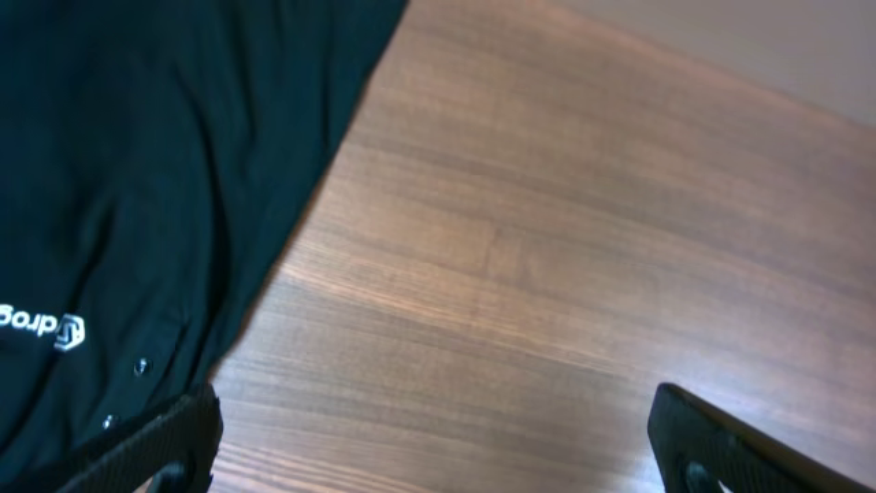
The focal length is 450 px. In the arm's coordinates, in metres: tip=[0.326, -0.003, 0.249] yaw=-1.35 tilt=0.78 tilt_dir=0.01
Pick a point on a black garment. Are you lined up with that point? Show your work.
Black garment: at (178, 100)
Spot straight below the gripper: (366, 390)
Error right in the picture ≈ -0.161 m
Error up in the picture ≈ 0.213 m
Picture right, in the arm's axes = (cos(yaw), sin(yaw)) = (cos(-1.35), sin(-1.35)) = (0.219, -0.976)
Picture up, in the arm's axes = (-sin(yaw), cos(yaw)) = (0.976, 0.219)
Move = error right × picture right + error up × picture up = -0.161 × (0.219, -0.976) + 0.213 × (0.976, 0.219) = (0.173, 0.204) m
Target = tip + move = (0.326, -0.003) + (0.173, 0.204) = (0.499, 0.201) m
Length of the move = √(0.173² + 0.204²) = 0.267 m
Lined up (within 0.02 m)? 0.267 ≥ 0.02, so no
